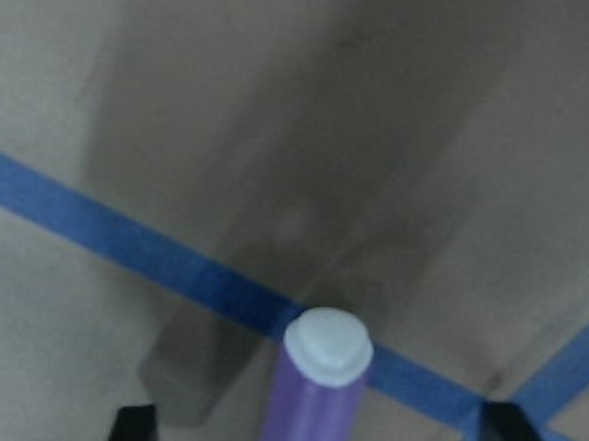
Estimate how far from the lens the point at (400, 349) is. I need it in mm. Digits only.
151
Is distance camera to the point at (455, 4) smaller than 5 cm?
no
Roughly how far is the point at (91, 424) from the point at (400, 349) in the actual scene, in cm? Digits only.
6.4
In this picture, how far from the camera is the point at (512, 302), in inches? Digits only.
5.7
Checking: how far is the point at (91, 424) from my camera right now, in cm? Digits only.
16.3
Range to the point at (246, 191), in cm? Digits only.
13.1
